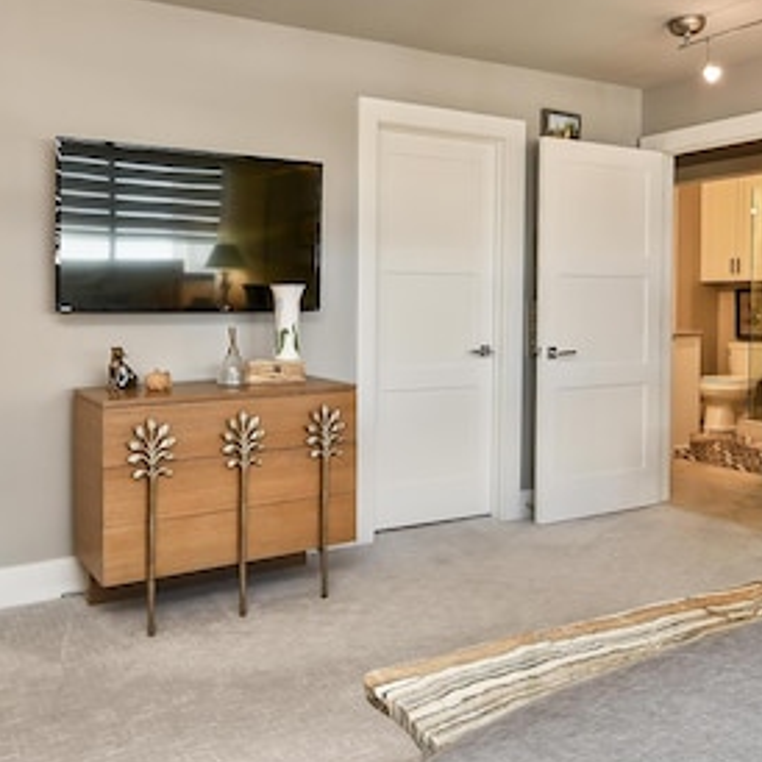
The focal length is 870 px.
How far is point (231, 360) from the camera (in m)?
3.578
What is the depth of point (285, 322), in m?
3.707
